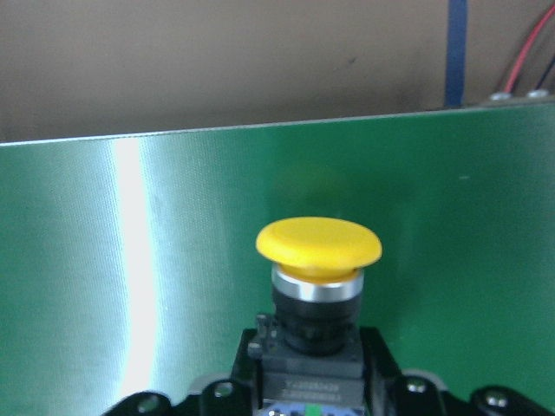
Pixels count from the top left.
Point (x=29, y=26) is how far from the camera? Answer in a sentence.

Point (x=29, y=26) sits 24.8cm from the camera.

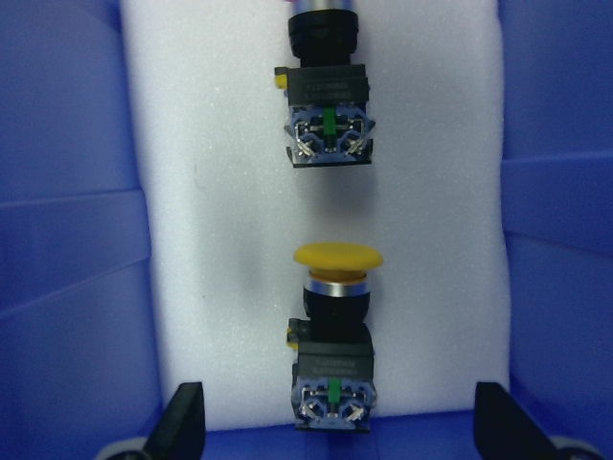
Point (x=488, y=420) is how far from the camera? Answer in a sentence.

Point (x=488, y=420) sits 13.4cm from the camera.

